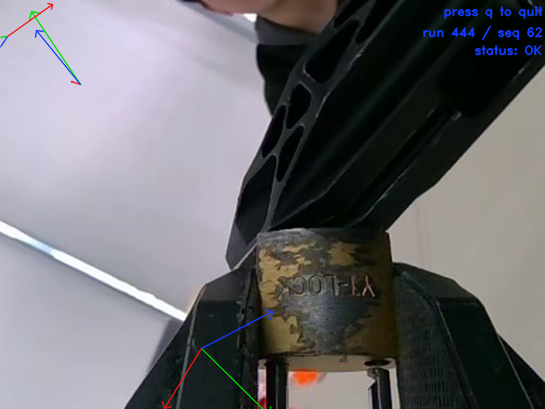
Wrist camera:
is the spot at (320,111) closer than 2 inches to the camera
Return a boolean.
False

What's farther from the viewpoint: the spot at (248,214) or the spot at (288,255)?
The spot at (248,214)

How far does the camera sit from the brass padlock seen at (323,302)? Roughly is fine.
About 4 inches

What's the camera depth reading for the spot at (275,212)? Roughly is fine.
About 4 inches

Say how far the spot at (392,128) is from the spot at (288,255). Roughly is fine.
About 1 inch

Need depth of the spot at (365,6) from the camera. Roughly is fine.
About 4 inches

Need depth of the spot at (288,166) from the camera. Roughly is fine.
About 4 inches

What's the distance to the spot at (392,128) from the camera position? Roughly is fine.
About 4 inches

